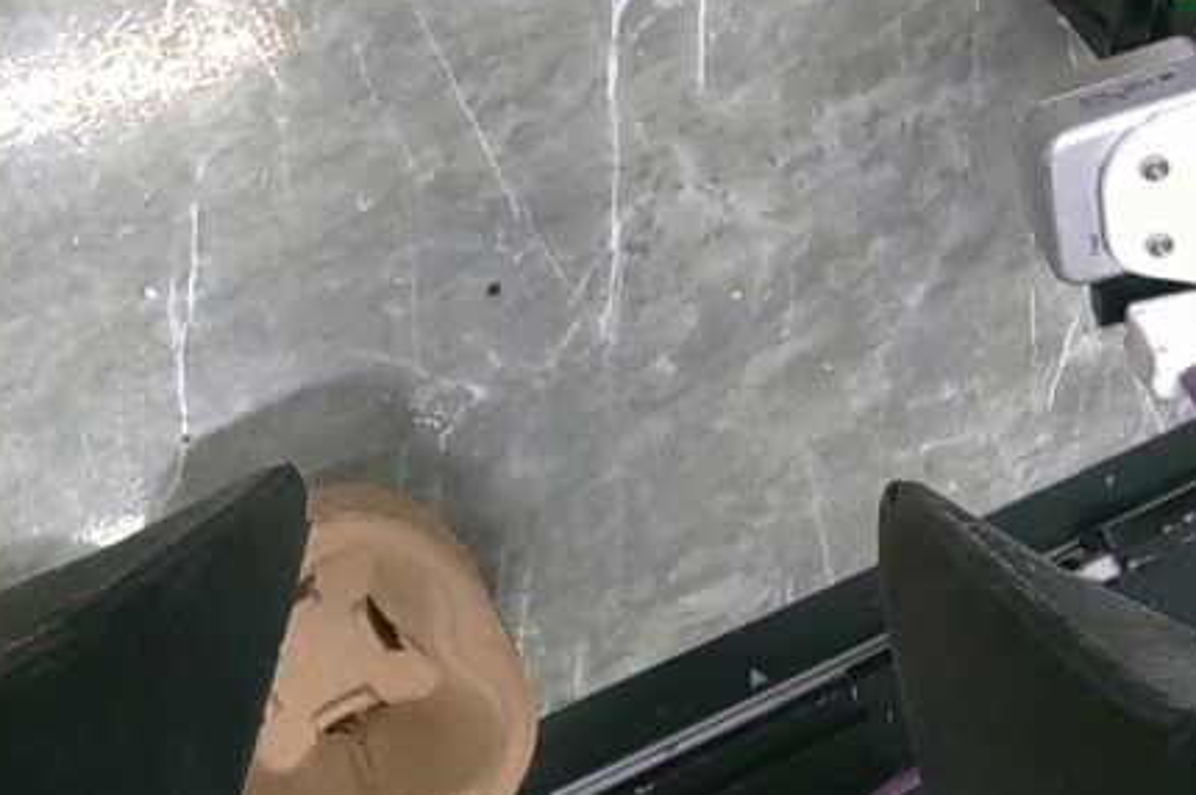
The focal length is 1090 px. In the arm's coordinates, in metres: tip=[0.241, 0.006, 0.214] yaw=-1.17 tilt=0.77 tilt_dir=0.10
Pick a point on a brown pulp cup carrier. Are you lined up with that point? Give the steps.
Brown pulp cup carrier: at (396, 743)
Where the gripper would land if lowered vertically: (432, 332)
Error right in the image ≈ -0.016 m
Error up in the image ≈ -0.118 m
Image right, in the arm's axes = (cos(yaw), sin(yaw)) = (cos(-1.17), sin(-1.17)) = (0.390, -0.921)
Image up, in the arm's axes = (-sin(yaw), cos(yaw)) = (0.921, 0.390)
Move = error right · image right + error up · image up = -0.016 · (0.390, -0.921) + (-0.118) · (0.921, 0.390) = (-0.115, -0.031) m
Target = tip + move = (0.241, 0.006) + (-0.115, -0.031) = (0.126, -0.025) m
Distance to move = √((-0.115)² + (-0.031)²) = 0.119 m
Lined up (within 0.02 m)? 0.119 ≥ 0.02, so no
